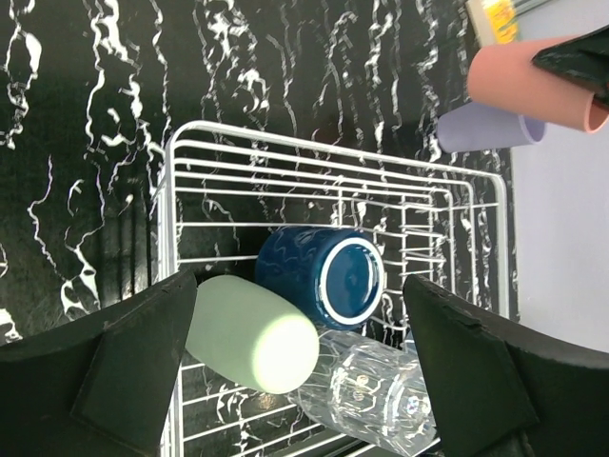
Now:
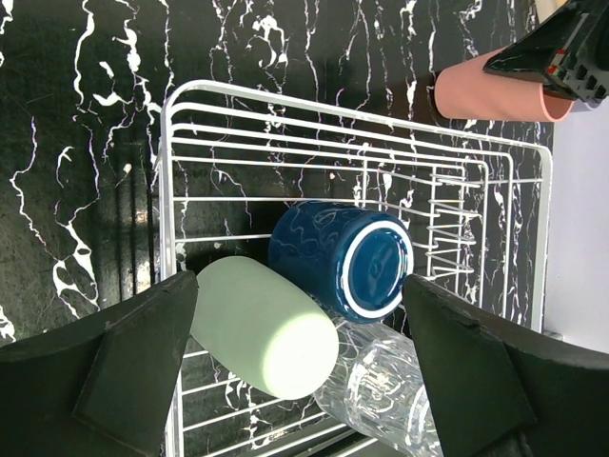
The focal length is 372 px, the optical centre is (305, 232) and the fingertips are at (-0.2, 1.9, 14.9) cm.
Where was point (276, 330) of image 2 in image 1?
[264, 328]
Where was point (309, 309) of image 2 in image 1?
[293, 312]
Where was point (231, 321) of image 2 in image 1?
[224, 326]
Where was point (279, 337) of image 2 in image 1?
[267, 335]
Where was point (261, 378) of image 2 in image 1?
[251, 373]
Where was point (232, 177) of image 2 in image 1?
[222, 206]
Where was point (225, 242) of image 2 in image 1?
[215, 263]
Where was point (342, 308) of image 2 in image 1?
[322, 317]
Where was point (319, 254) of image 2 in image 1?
[299, 270]
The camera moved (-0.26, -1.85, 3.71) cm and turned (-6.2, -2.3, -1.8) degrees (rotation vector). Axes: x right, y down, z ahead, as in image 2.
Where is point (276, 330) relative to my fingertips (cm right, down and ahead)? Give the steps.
In image 1: (264, 328)
Lens distortion: small
Without the rotation = (264, 328) rotated by (6.2, 2.3, 1.8) degrees = (277, 285)
Parallax in y = 285 - 330 = -45 px
Pixels from centre = 285 - 232 = 53 px
Depth = (focal length * move down - pixels from centre * move ahead) / parallax = (372 * (-1.85) - 53 * 3.71) / (-45) = (-688.2 - 196.63) / (-45) = -884.83 / (-45) = 19.7 cm
Right of the camera = (x - centre x) * depth / focal length = (276 - 305) * 19.7 / 372 = -1.5 cm
Down from the camera = (y - centre y) * depth / focal length = (330 - 232) * 19.7 / 372 = 5.2 cm
From the fingertips = (right, down, depth) - fingertips = (-1.5, 5.2, 19.7) - (-0.2, 1.9, 14.9) = (-1.3, 3.3, 4.8) cm
If I closed now, would that point be between the fingertips? no
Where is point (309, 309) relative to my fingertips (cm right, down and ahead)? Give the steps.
In image 1: (293, 312)
Lens distortion: small
Without the rotation = (293, 312) rotated by (6.2, 2.3, 1.8) degrees = (306, 270)
Parallax in y = 270 - 309 = -39 px
Pixels from centre = 270 - 232 = 38 px
Depth = (focal length * move down - pixels from centre * move ahead) / parallax = (372 * (-1.85) - 38 * 3.71) / (-39) = (-688.2 - 140.98) / (-39) = -829.18 / (-39) = 21.3 cm
Right of the camera = (x - centre x) * depth / focal length = (309 - 305) * 21.3 / 372 = 0.2 cm
Down from the camera = (y - centre y) * depth / focal length = (309 - 232) * 21.3 / 372 = 4.4 cm
From the fingertips = (right, down, depth) - fingertips = (0.2, 4.4, 21.3) - (-0.2, 1.9, 14.9) = (0.4, 2.5, 6.4) cm
If I closed now, would that point be between the fingertips? no
